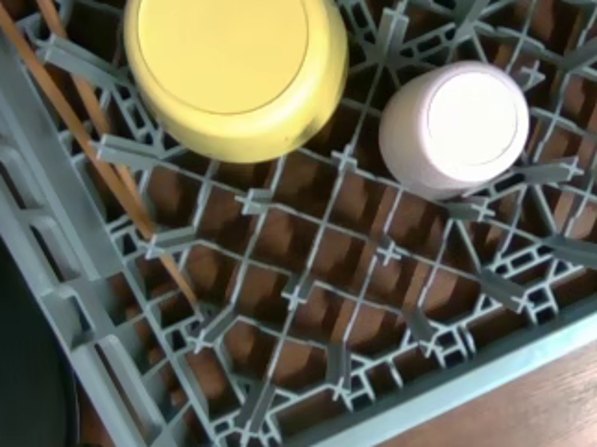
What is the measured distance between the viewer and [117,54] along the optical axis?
38.9 centimetres

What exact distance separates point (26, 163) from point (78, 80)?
2.55 inches

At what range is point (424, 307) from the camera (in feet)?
1.28

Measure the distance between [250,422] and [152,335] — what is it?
83 millimetres

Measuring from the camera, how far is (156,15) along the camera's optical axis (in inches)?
12.07

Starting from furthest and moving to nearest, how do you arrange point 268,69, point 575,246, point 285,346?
point 285,346, point 575,246, point 268,69

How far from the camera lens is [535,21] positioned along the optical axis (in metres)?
0.38

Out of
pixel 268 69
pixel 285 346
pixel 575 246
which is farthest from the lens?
pixel 285 346

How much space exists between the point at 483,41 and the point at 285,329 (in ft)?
0.74

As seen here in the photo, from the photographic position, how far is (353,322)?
396 mm

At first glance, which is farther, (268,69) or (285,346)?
(285,346)

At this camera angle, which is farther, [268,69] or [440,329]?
[440,329]

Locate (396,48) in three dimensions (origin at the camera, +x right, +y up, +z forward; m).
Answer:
(0.061, 0.106, 0.368)

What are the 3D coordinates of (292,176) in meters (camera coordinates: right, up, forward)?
(-0.002, 0.030, 0.397)

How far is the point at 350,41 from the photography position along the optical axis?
1.254 feet

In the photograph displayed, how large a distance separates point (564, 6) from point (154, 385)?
35.0cm

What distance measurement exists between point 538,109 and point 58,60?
27.8cm

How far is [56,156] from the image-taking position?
382 mm

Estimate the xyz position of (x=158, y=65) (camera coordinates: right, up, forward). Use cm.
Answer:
(-6.5, 7.5, 30.7)

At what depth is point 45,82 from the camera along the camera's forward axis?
38.6 centimetres

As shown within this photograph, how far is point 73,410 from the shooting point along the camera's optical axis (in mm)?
415

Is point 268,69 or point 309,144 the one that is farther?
point 309,144

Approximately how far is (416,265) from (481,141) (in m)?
0.13
